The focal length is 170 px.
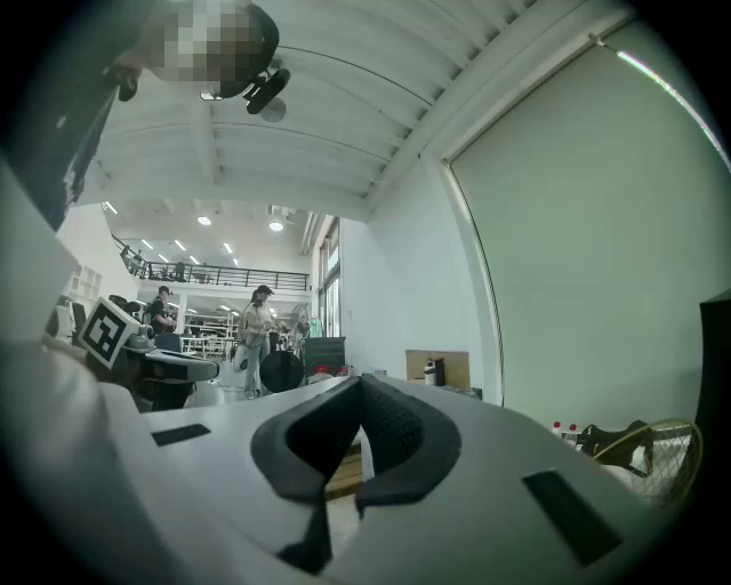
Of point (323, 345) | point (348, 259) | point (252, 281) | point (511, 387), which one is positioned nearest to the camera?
point (511, 387)

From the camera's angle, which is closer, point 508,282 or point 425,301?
point 508,282

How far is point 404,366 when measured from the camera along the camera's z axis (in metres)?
1.458

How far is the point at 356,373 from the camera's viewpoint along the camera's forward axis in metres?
1.843

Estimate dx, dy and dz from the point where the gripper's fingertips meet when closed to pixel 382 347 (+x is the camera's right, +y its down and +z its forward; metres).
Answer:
(0.217, 0.595, 1.735)

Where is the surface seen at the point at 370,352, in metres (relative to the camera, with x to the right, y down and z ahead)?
(0.095, 0.793, 2.087)

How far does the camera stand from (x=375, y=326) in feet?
6.570

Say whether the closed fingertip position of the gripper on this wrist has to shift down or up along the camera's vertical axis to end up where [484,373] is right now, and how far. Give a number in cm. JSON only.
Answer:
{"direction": "down", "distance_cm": 41.0}

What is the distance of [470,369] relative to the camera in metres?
0.859

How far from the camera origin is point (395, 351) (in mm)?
1600

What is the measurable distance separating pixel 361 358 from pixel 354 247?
1.671 meters

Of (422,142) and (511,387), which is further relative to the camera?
(422,142)

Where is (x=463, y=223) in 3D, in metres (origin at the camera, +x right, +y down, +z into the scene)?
(0.670, -0.442, 1.019)

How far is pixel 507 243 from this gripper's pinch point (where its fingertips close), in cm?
117.3

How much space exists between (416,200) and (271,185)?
1.583 m

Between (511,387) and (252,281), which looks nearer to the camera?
(511,387)

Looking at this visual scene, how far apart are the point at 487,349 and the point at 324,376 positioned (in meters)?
1.499

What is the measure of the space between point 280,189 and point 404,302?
1827 mm

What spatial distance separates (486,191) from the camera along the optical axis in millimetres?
925

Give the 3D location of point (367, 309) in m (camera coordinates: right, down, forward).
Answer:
(0.053, 0.256, 2.216)

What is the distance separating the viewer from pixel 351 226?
2834mm

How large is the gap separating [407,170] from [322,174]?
91.4 cm

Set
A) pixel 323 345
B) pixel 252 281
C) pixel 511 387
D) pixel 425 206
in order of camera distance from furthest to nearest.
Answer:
pixel 252 281
pixel 323 345
pixel 425 206
pixel 511 387

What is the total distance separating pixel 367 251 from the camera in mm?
2251

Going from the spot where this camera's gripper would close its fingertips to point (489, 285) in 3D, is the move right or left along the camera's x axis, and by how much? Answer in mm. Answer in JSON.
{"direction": "right", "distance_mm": 803}

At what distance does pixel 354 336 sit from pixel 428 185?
2158mm

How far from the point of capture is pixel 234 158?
4.187ft
